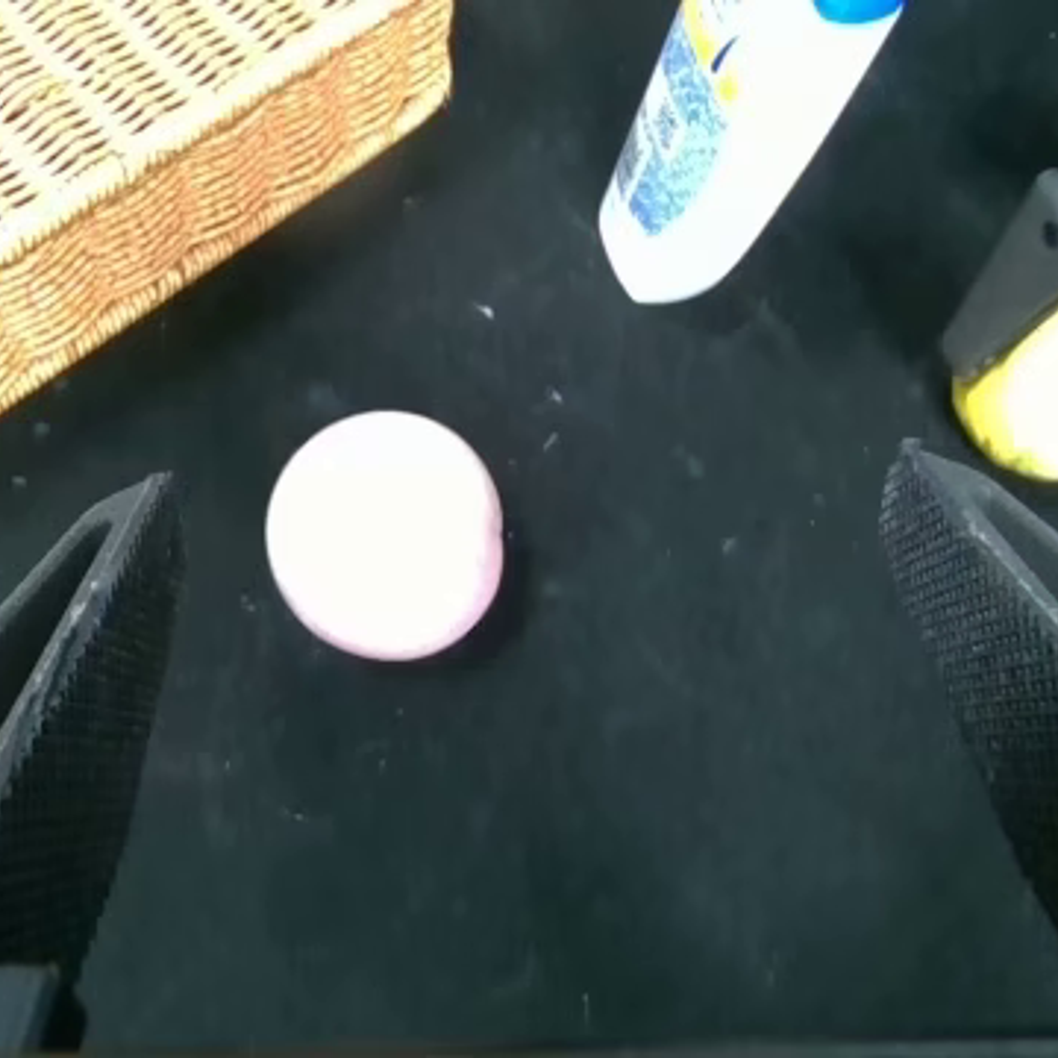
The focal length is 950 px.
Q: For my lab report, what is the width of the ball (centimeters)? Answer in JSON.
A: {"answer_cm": 6.4}
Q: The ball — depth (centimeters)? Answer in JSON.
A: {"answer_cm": 25.4}
